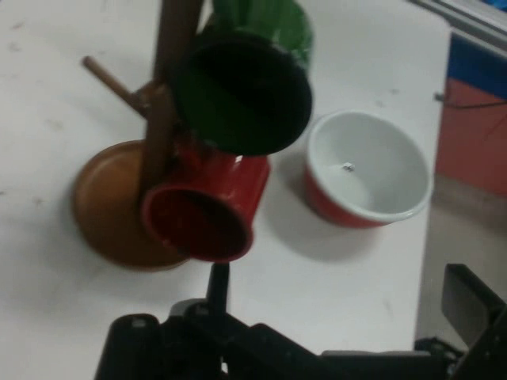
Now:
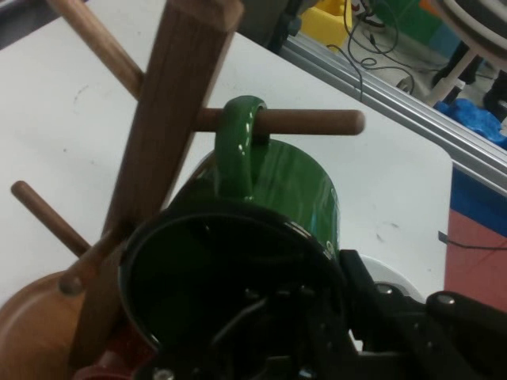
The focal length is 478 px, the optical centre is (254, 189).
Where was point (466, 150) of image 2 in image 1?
[468, 18]
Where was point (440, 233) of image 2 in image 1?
[435, 94]
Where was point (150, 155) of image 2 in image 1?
[174, 12]
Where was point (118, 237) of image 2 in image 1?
[161, 78]
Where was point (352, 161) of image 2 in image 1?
[352, 37]
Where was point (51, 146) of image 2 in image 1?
[87, 49]
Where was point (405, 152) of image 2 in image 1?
[403, 24]
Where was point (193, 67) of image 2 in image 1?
out of view
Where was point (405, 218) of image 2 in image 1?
[403, 84]
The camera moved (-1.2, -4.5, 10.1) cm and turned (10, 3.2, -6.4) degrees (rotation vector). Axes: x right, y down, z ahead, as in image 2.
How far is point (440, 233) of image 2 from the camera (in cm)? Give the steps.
In image 1: (435, 94)
Lens distortion: small
Corrected for the turn = (435, 94) rotated by (-10, -3.2, 6.4) degrees = (407, 198)
Shift in y = 198 - 233 = -35 px
Pixels from centre = 198 - 189 = 9 px
Depth = (focal length · move down - pixels from centre · move ahead) / shift = (478 · (-4.5) - 9 · 10.1) / (-35) = (-2151 - 90.9) / (-35) = -2241.9 / (-35) = 64.1 cm
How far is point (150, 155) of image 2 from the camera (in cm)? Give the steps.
In image 1: (174, 12)
Lens distortion: small
Corrected for the turn = (174, 12) rotated by (-10, -3.2, 6.4) degrees = (166, 92)
Shift in y = 92 - 155 = -63 px
Pixels from centre = 92 - 189 = -97 px
Depth = (focal length · move down - pixels from centre · move ahead) / shift = (478 · (-4.5) - (-97) · 10.1) / (-63) = (-2151 - (-979.7)) / (-63) = -1171.3 / (-63) = 18.6 cm
